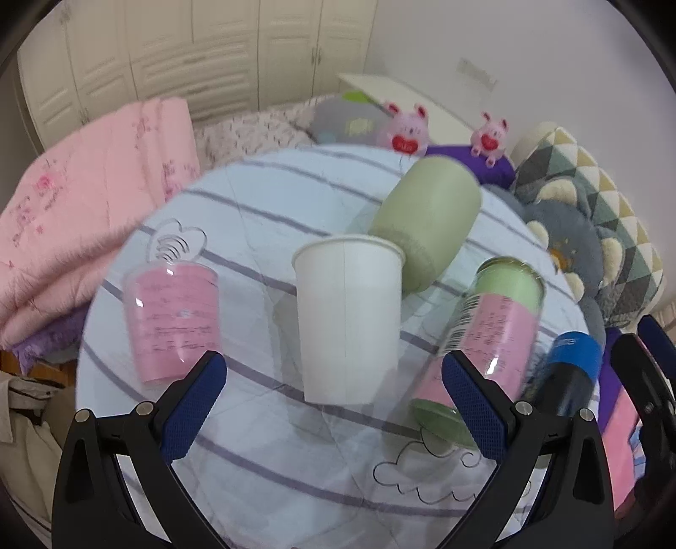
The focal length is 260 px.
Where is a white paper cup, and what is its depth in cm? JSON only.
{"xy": [348, 277], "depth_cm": 13.6}
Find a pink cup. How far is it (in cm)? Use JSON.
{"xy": [170, 300], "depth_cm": 12.3}
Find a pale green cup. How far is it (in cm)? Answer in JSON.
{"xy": [428, 214], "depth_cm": 17.1}
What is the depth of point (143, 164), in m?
0.55
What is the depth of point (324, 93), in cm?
156.4
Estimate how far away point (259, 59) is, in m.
1.15
